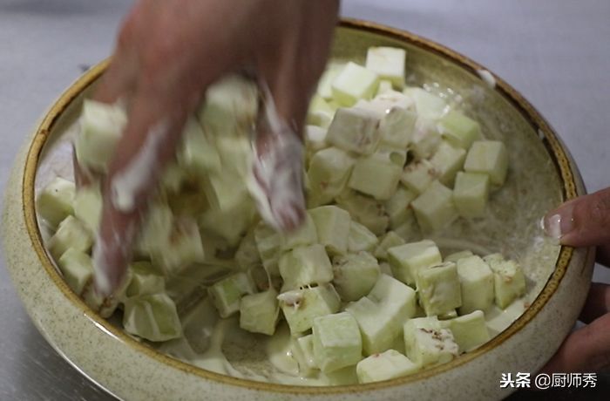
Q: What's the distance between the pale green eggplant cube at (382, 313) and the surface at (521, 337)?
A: 0.061m.
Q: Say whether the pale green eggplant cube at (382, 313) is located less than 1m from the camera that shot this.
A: Yes.
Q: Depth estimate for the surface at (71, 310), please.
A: 0.472m.
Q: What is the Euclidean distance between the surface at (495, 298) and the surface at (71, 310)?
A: 0.181m.
